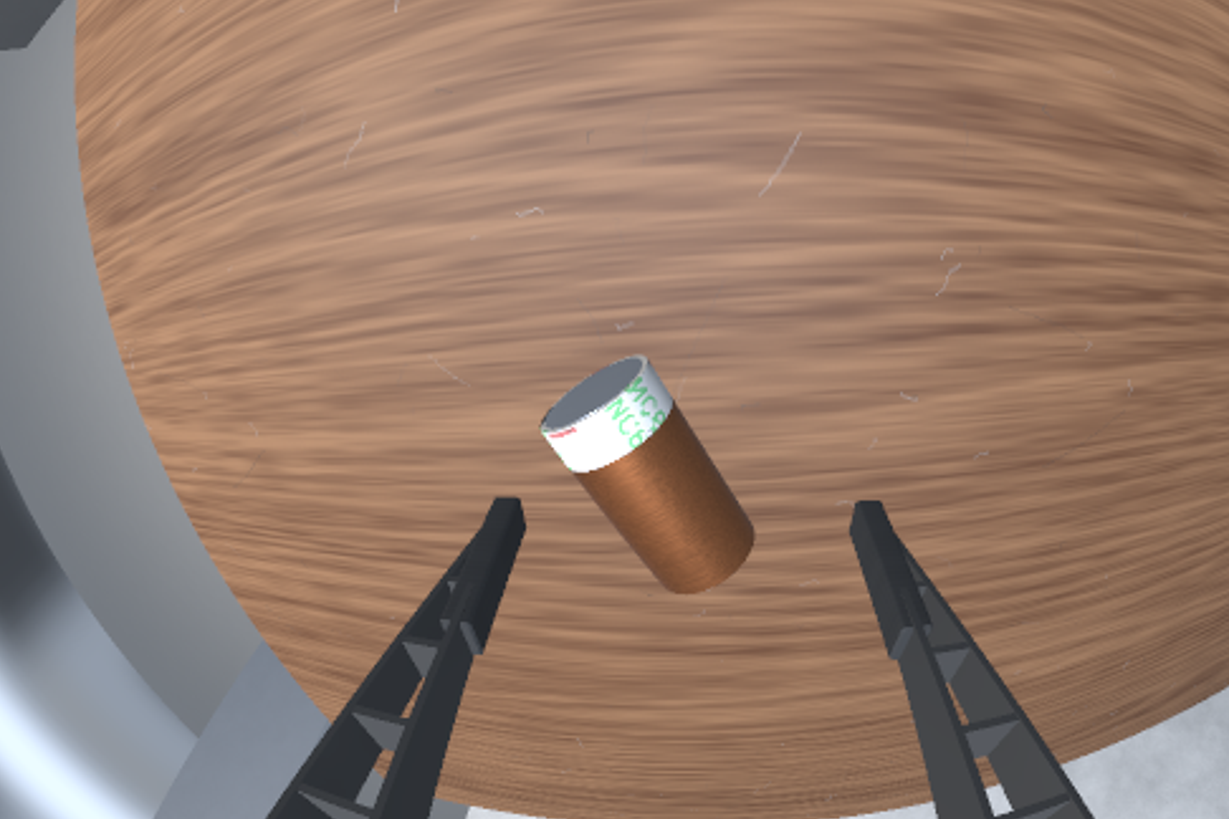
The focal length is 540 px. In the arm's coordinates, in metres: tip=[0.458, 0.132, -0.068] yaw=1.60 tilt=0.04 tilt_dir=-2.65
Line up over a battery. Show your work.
Battery: pixel (651, 476)
Spot straight below the gripper: (689, 476)
Gap right in the picture ≈ -0.009 m
Gap up in the picture ≈ 0.003 m
Picture right, in the arm's axes = (cos(yaw), sin(yaw)) = (cos(1.60), sin(1.60)) = (-0.029, 1.000)
Picture up, in the arm's axes = (-sin(yaw), cos(yaw)) = (-1.000, -0.029)
Move = gap right × picture right + gap up × picture up = -0.009 × (-0.029, 1.000) + 0.003 × (-1.000, -0.029) = (-0.003, -0.009) m
New position = tip + move = (0.458, 0.132) + (-0.003, -0.009) = (0.455, 0.123) m
Length of the move = √((-0.003)² + (-0.009)²) = 0.009 m
Lined up before the move (within 0.02 m)? 0.009 < 0.02, so yes
